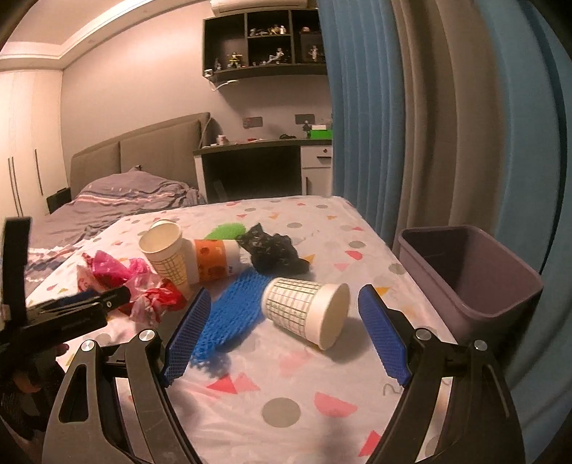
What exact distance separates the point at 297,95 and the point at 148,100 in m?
1.436

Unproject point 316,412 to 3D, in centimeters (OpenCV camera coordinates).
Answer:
(2.6, 15.3, 14.3)

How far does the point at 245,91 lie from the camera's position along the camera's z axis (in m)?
1.670

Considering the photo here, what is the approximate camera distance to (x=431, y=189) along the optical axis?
44.8 cm

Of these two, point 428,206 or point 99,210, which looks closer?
point 428,206

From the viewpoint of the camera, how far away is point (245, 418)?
0.455 ft

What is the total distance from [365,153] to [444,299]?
2.498 ft

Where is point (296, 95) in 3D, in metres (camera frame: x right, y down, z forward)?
(0.099, -1.203, 1.707)

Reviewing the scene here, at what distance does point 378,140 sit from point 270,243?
0.605 metres

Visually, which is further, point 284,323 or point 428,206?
point 428,206

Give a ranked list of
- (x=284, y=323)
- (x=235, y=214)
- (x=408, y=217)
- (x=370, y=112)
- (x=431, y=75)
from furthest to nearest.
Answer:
(x=370, y=112), (x=235, y=214), (x=408, y=217), (x=431, y=75), (x=284, y=323)

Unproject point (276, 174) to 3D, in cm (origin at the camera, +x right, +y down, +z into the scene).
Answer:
(-6.7, -43.4, 164.1)

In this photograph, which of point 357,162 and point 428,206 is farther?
point 357,162

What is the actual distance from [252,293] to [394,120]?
0.569 meters

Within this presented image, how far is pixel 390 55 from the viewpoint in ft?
1.412

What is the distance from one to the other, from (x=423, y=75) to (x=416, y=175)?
0.822 feet

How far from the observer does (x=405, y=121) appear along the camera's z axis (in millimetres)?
490

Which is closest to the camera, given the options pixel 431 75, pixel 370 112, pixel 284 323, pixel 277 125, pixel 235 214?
pixel 284 323

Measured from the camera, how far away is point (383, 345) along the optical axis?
81 millimetres

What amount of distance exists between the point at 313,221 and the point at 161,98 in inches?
81.09

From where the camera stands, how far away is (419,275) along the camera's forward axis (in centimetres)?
28.3

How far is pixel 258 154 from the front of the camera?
5.214 ft

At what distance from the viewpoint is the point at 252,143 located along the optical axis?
1.370m
